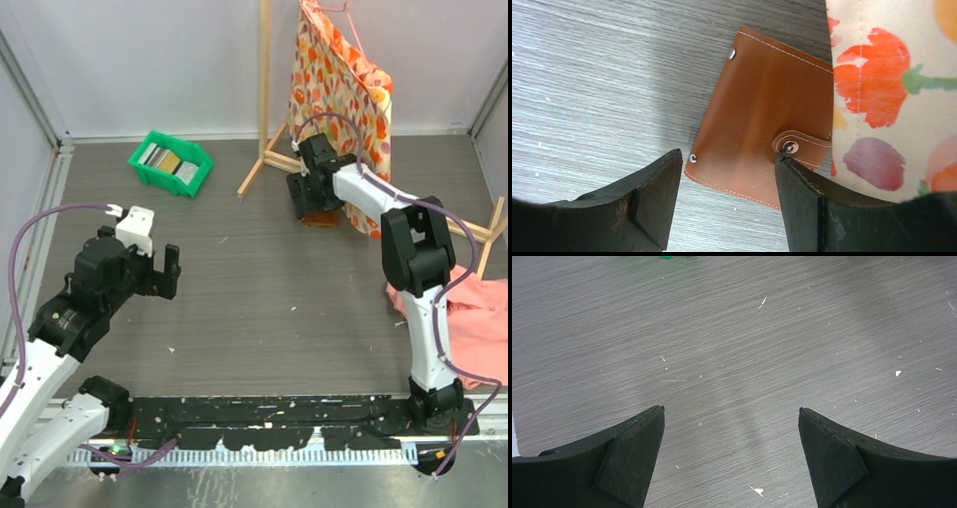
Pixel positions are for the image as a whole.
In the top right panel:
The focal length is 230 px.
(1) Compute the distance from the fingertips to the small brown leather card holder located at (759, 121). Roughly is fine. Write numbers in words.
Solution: Thirty-two millimetres.
